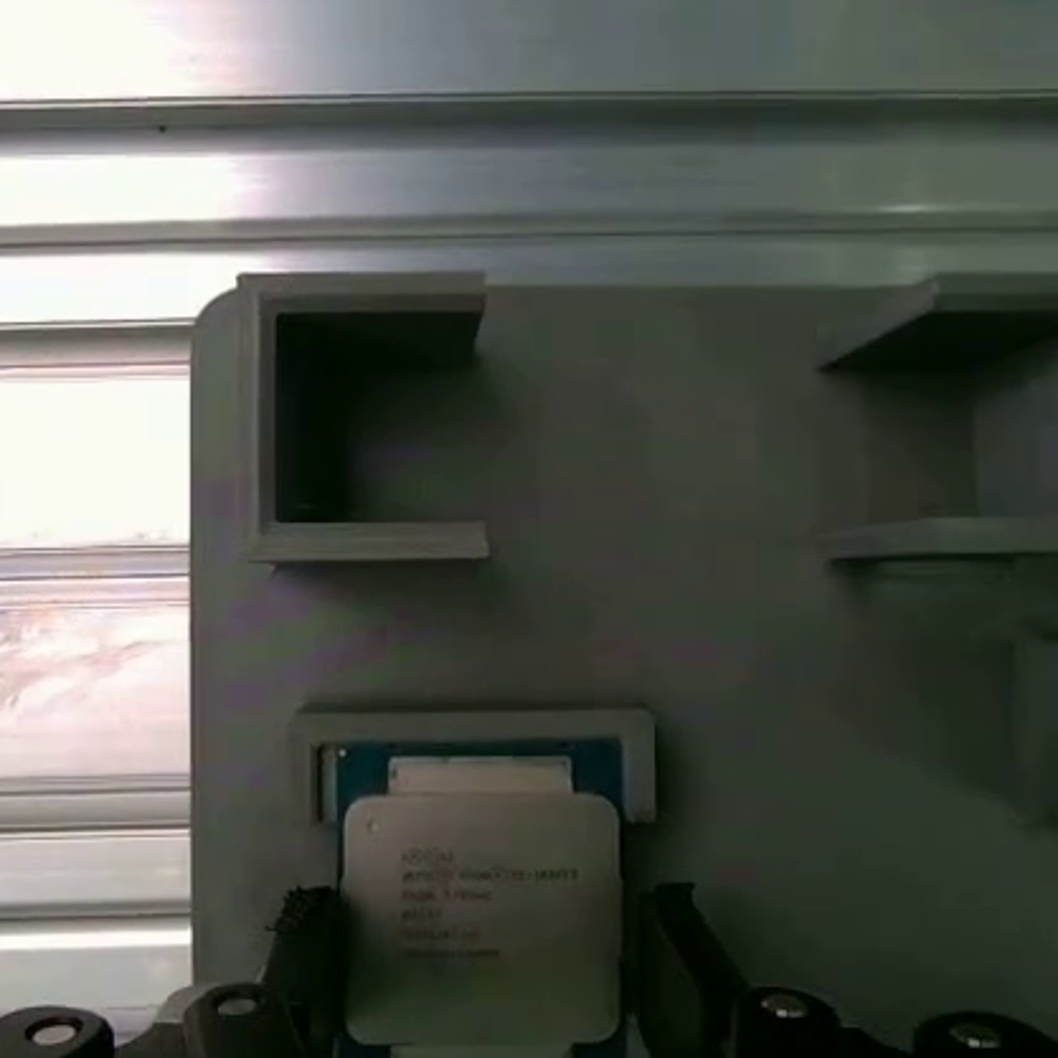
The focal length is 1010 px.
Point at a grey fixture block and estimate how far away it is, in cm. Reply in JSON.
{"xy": [1016, 394], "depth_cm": 16.0}
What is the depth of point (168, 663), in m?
0.176
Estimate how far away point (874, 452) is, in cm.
17.3
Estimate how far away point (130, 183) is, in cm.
18.0
